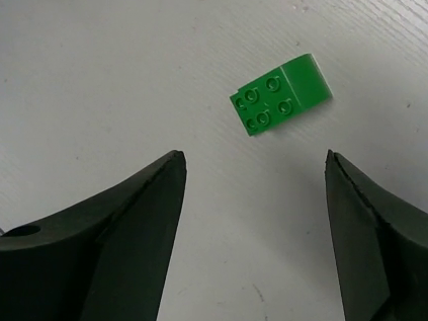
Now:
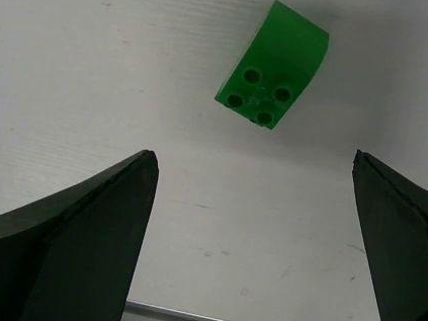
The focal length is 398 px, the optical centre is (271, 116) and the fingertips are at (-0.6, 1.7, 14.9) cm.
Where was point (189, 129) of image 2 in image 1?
[194, 113]
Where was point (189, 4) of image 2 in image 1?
[254, 27]
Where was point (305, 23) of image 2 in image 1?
[318, 77]
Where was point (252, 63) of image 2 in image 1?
[260, 85]
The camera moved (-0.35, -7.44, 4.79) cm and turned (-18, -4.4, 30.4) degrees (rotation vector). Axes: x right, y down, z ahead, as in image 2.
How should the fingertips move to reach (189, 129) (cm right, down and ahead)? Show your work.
In image 1: (194, 113)
Lens distortion: small
With the camera's turn undone = (194, 113) rotated by (18, 4.4, -30.4) degrees = (198, 24)
Disparity in y = 24 - 129 = -105 px
Pixels from centre = 24 - 116 = -92 px
Depth = (focal length × move down - pixels from centre × move ahead) / disparity = (398 × (-7.44) - (-92) × 4.79) / (-105) = (-2961.12 - (-440.68)) / (-105) = -2520.44 / (-105) = 24.0 cm
Right of the camera = (x - centre x) × depth / focal length = (189 - 271) × 24.0 / 398 = -4.9 cm
Down from the camera = (y - centre y) × depth / focal length = (129 - 116) × 24.0 / 398 = 0.8 cm
From the fingertips = (right, down, depth) - fingertips = (-4.9, 0.8, 24.0) - (-0.6, 1.7, 14.9) = (-4.3, -0.9, 9.1) cm
Between the fingers? no
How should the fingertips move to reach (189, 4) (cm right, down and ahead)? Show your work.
In image 1: (254, 27)
Lens distortion: small
With the camera's turn undone = (254, 27) rotated by (18, 4.4, -30.4) degrees = (200, -96)
Disparity in y = -96 - 4 = -100 px
Pixels from centre = -96 - 116 = -212 px
Depth = (focal length × move down - pixels from centre × move ahead) / disparity = (398 × (-7.44) - (-212) × 4.79) / (-100) = (-2961.12 - (-1015.48)) / (-100) = -1945.64 / (-100) = 19.5 cm
Right of the camera = (x - centre x) × depth / focal length = (189 - 271) × 19.5 / 398 = -4.0 cm
Down from the camera = (y - centre y) × depth / focal length = (4 - 116) × 19.5 / 398 = -5.5 cm
From the fingertips = (right, down, depth) - fingertips = (-4.0, -5.5, 19.5) - (-0.6, 1.7, 14.9) = (-3.4, -7.2, 4.6) cm
Between the fingers? no
